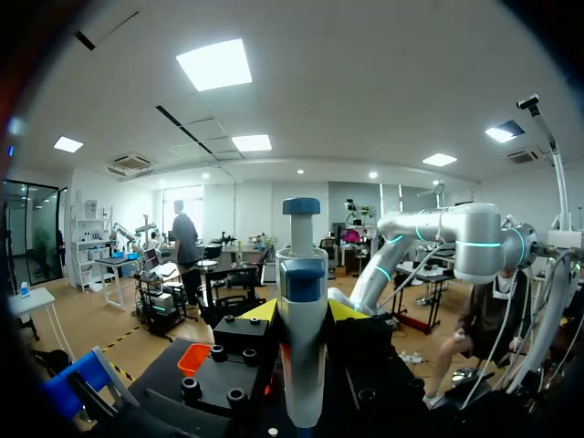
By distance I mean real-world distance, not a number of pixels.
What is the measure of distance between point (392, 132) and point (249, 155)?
2.638m

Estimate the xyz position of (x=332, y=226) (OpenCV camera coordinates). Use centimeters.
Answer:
(87.5, -4.6, 536.5)

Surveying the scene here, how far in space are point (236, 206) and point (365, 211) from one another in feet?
12.259

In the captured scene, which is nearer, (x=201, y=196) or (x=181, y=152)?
(x=181, y=152)

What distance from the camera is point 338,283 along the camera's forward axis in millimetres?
4072

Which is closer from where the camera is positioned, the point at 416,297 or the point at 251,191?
the point at 416,297

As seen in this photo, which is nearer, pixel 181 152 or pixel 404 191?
pixel 181 152

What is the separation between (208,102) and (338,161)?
2774 millimetres

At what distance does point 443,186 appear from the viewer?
11.881 ft

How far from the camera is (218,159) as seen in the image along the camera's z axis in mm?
3515

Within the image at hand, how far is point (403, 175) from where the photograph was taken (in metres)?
4.418

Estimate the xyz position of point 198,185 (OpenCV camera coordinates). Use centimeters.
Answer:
(-300.8, -125.3, 501.1)

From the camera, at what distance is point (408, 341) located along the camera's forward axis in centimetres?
162.2

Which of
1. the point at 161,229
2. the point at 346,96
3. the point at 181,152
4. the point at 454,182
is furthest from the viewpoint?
the point at 161,229

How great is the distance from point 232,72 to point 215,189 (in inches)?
167.57

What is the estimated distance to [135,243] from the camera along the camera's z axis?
6.424ft

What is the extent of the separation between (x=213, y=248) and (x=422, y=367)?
8.672 ft

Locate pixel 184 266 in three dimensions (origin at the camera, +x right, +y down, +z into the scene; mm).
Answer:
(-1522, 503, 2171)

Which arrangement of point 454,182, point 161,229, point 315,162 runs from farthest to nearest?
1. point 161,229
2. point 454,182
3. point 315,162

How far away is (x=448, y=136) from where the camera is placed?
7.054 ft

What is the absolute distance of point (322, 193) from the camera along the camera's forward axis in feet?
17.518

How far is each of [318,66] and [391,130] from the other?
5.449 feet

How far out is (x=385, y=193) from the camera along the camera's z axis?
5.520 metres
